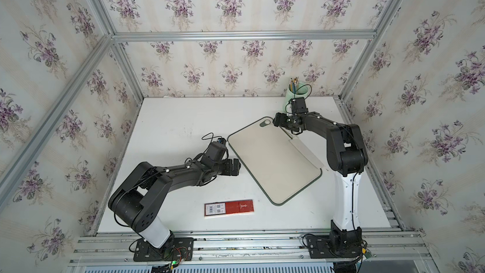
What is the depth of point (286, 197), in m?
0.85
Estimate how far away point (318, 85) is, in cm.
122.8
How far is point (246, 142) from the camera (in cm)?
102.6
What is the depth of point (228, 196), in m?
0.87
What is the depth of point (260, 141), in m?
1.03
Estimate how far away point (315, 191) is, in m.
0.89
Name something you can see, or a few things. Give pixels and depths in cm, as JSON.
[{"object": "red flat box", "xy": [223, 208], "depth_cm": 82.4}, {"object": "aluminium mounting rail frame", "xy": [247, 247], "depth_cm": 76.3}, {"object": "utensils in cup", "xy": [294, 83], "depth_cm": 104.9}]
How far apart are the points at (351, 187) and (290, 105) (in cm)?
41.4
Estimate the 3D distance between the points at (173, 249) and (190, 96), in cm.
77.7
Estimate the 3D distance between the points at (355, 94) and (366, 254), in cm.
78.0
